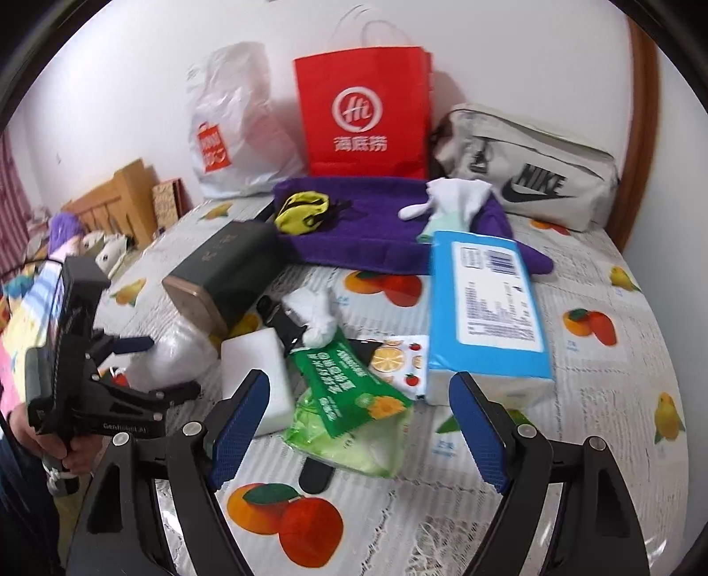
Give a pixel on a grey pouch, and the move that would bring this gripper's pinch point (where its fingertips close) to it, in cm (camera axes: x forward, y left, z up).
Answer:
[530, 172], offset (21.7, -28.0, 24.7)

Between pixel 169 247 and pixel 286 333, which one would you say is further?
pixel 169 247

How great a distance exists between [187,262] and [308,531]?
0.269 metres

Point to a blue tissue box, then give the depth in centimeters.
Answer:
(487, 306), 18.4 centimeters

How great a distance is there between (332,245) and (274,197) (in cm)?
18.4

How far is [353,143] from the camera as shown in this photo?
433 millimetres

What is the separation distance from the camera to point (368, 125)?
1.310 feet

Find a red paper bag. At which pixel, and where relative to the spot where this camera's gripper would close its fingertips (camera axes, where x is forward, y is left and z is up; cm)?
(363, 110), offset (25.4, -0.5, 36.1)

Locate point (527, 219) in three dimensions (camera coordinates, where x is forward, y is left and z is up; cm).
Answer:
(39.9, -29.5, 14.3)

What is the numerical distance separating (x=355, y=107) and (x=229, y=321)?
395 millimetres

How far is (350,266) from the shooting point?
1.006 feet

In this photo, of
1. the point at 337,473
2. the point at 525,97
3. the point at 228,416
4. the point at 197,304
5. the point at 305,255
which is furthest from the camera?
the point at 525,97

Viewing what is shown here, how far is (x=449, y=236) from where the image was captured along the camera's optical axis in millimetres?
247

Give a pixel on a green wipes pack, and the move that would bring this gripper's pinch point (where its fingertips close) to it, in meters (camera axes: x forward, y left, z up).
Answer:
[349,385], offset (0.046, 0.008, -0.020)

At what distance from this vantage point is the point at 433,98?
1.396 ft

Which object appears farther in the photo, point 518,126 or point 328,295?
point 518,126

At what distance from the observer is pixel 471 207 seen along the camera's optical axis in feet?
1.111

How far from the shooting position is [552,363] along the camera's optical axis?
0.204 meters

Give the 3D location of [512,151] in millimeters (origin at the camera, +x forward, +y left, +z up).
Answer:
(344, -248, 243)

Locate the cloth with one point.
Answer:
[177,349]

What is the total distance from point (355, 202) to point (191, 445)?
430mm

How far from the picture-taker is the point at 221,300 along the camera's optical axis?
0.231m

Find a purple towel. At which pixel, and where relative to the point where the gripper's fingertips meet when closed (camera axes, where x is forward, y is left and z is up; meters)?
(390, 231), offset (0.235, -0.041, 0.133)
